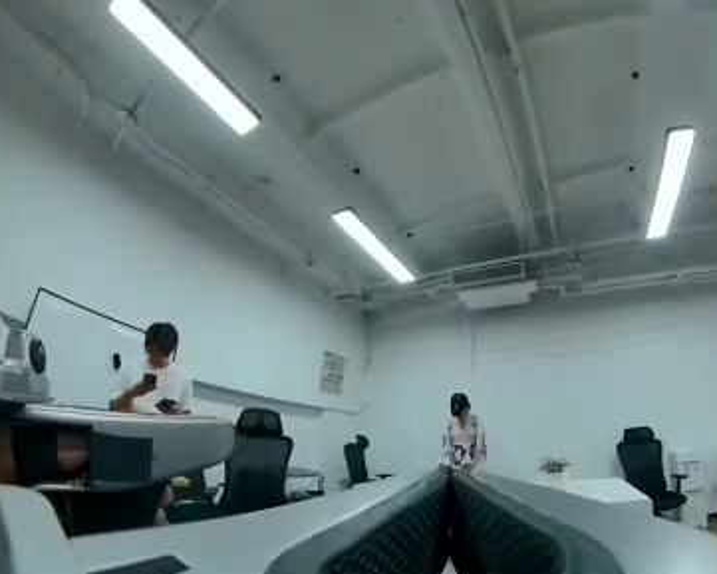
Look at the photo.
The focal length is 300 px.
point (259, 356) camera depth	3.3 meters
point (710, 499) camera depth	1.1 meters
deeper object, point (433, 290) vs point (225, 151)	point (433, 290)
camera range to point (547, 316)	3.2 meters
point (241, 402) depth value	3.1 meters
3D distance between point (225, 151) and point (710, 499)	5.9 meters
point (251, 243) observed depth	3.5 meters
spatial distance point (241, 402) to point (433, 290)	2.8 meters
